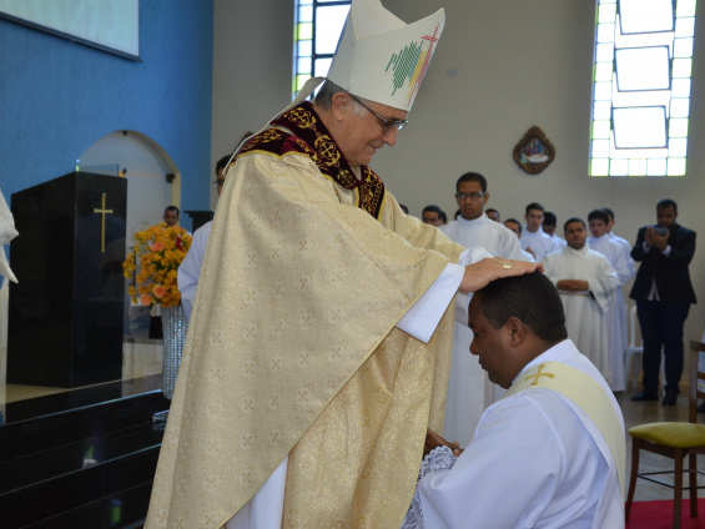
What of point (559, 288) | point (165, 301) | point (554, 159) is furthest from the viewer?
point (554, 159)

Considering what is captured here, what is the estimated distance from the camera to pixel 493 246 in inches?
225

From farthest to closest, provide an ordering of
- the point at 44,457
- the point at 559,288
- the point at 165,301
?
the point at 559,288
the point at 165,301
the point at 44,457

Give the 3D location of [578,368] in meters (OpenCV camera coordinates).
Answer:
(0.55, 0.25, 2.03)

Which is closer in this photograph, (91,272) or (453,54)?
(91,272)

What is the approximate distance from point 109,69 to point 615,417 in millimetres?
9741

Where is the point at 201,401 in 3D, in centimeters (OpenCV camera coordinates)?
(-39, 35, 214)

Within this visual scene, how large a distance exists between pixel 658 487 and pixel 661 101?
648cm

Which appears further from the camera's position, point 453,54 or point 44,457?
point 453,54

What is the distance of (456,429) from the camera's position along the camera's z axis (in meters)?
4.99

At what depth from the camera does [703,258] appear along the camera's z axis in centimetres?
1026

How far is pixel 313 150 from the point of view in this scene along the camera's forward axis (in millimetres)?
2307

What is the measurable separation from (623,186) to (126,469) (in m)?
8.00

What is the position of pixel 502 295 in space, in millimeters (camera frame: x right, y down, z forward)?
(370, 76, 2057)

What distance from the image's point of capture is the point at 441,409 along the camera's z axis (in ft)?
7.90

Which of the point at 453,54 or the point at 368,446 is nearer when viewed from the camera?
the point at 368,446

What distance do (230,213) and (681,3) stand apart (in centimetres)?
983

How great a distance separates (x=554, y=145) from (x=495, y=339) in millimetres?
9457

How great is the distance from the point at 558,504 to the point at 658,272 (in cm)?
686

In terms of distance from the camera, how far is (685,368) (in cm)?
1015

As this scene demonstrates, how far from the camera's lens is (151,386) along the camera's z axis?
6.00 meters

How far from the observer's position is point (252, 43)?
12772mm

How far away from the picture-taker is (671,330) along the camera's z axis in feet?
27.3
